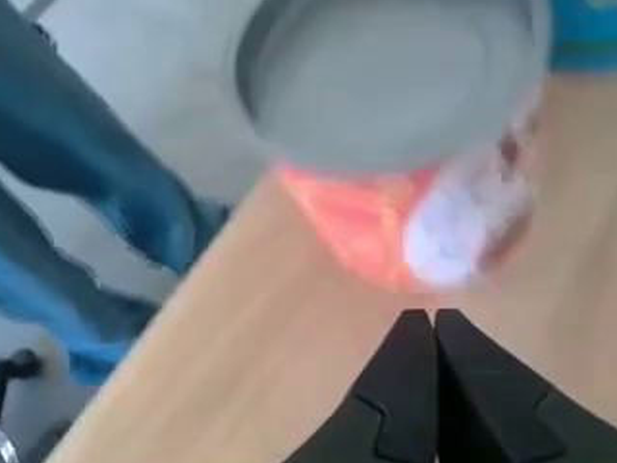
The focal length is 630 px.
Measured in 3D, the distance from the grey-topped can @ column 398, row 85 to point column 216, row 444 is 94 mm.
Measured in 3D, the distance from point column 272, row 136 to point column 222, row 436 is 76 mm.
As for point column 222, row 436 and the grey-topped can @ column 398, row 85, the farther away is point column 222, row 436.
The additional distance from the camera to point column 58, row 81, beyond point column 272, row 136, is 684 mm.
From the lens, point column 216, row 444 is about 151 mm away.
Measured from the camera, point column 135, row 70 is 1548 mm away.
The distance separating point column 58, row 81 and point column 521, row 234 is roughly 768 mm.
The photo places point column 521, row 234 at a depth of 146 mm.
